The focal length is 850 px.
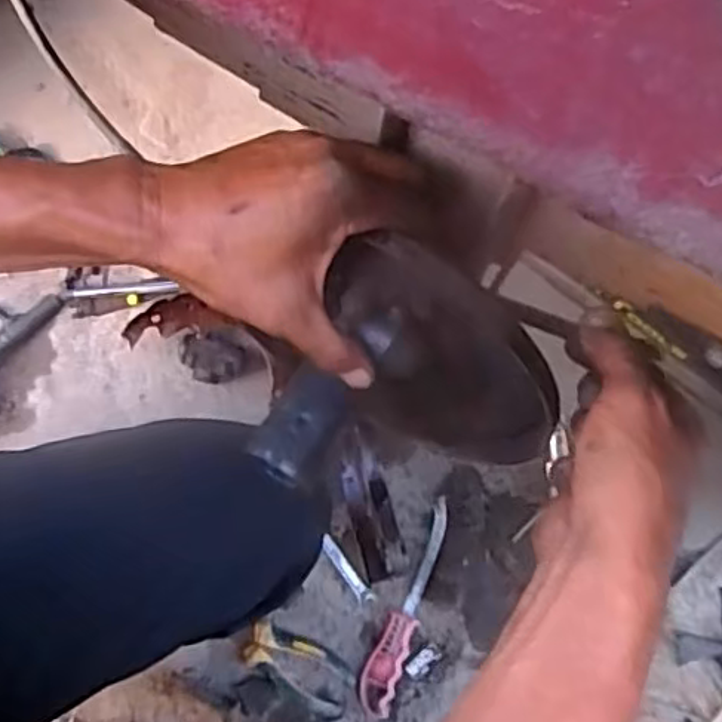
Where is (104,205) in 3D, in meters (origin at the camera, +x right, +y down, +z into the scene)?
(-0.115, -0.070, 0.372)

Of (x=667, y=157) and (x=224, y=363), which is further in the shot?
(x=224, y=363)

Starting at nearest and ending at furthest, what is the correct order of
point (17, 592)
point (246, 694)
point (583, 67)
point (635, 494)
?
point (583, 67)
point (635, 494)
point (17, 592)
point (246, 694)

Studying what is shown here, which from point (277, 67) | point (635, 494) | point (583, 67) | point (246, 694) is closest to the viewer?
point (583, 67)

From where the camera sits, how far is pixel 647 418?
388 millimetres

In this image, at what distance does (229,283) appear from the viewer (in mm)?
387

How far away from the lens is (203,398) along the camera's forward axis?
91.8 cm

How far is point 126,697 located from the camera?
824mm

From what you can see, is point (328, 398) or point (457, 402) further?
point (457, 402)

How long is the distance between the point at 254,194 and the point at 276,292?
46mm

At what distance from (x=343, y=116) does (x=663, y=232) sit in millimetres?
381

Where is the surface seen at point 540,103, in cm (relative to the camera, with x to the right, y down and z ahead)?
(2.0, -2.9, 9.6)

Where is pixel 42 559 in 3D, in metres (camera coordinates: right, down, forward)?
(-0.234, 0.145, 0.620)

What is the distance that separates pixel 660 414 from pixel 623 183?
31.2 cm

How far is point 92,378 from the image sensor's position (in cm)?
91.5

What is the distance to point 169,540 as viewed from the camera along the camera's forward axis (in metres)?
0.647

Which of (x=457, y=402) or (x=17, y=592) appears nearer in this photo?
(x=457, y=402)

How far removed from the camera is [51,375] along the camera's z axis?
912 millimetres

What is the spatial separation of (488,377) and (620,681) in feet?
0.578

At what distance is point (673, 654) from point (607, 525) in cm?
57.1

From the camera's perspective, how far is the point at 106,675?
62.7 centimetres

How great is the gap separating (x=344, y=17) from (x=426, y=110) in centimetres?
1.5

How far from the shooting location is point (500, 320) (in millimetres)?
429
